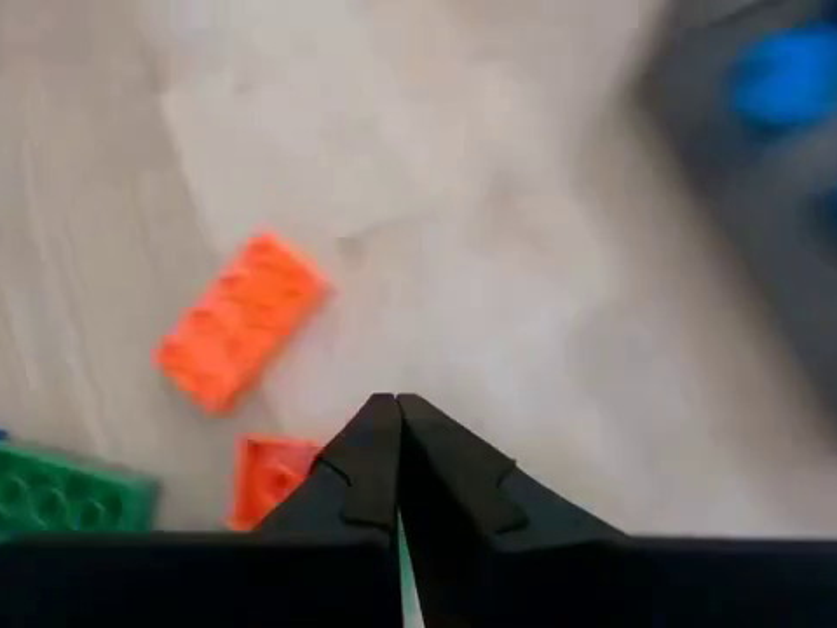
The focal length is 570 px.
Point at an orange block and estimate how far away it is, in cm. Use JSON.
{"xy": [269, 288], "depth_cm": 20.6}
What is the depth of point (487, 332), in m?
0.211
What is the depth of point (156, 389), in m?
0.224
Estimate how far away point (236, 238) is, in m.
0.232
